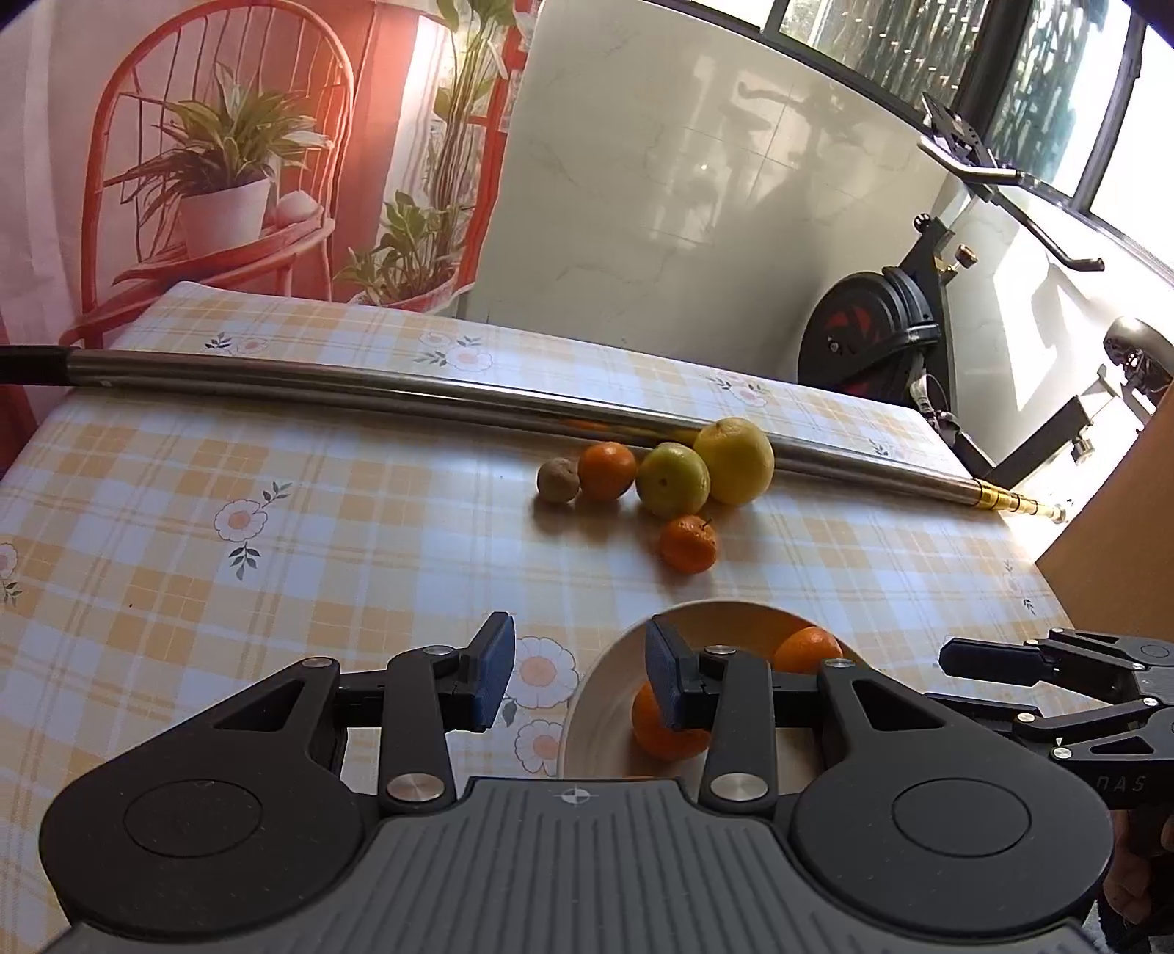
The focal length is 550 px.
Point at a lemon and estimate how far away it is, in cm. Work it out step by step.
Position in the image: (734, 459)
Edges: (722, 419), (751, 501)
Size in the image = √((751 - 722)² + (501 - 419)²) = 87 px
Real size ≈ 5.7 cm
Distance = focal length × real size / size in the image = 550 × 5.7 / 87 = 36.0 cm
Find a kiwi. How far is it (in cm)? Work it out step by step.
Position in the image: (558, 481)
Edges: (558, 457), (558, 504)
Size in the image = 504 - 457 = 47 px
Real size ≈ 2.7 cm
Distance = focal length × real size / size in the image = 550 × 2.7 / 47 = 31.6 cm
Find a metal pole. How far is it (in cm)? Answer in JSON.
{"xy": [441, 389], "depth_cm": 34.2}
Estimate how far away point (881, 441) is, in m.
0.52
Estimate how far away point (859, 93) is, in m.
1.03
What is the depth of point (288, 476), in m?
0.29
